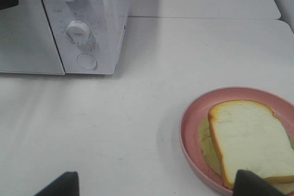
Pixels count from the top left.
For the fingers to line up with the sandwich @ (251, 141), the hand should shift 13.6 centimetres right.
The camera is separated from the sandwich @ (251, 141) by 37.4 centimetres.
